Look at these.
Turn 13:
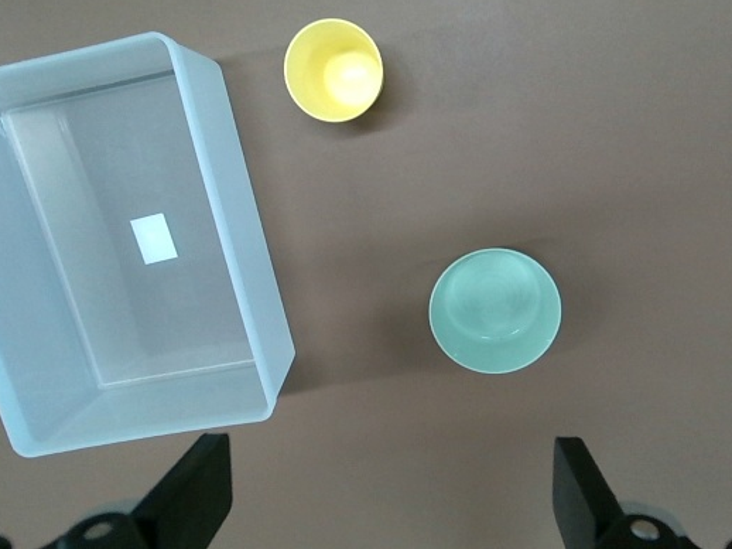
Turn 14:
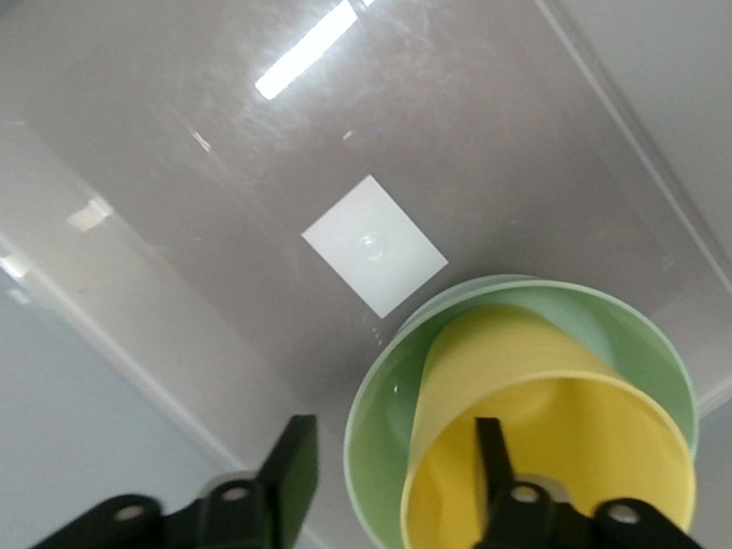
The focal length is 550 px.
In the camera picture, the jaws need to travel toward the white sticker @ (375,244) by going up.
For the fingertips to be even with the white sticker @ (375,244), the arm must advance 5.0 cm.
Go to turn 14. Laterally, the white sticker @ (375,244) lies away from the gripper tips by 1.1 cm left.
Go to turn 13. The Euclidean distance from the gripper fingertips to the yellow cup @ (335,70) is 40.1 cm.
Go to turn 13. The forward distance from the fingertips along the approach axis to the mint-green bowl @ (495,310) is 37.3 cm.
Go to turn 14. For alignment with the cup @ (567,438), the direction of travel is right.
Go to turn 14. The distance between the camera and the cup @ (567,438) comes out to 19.9 cm.
